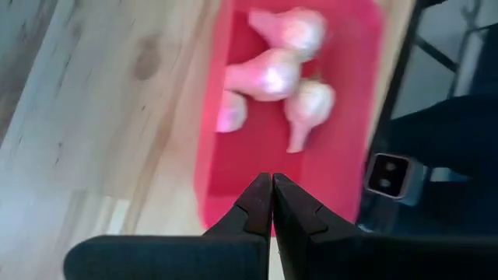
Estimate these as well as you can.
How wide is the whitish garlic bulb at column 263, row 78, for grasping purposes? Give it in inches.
1.4 in

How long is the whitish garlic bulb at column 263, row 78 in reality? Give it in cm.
5.9 cm

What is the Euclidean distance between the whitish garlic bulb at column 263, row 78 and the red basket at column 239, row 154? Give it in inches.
2.8 in

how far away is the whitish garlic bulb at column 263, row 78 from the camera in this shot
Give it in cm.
19.2 cm

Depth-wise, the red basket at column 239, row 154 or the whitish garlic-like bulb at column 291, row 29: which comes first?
the whitish garlic-like bulb

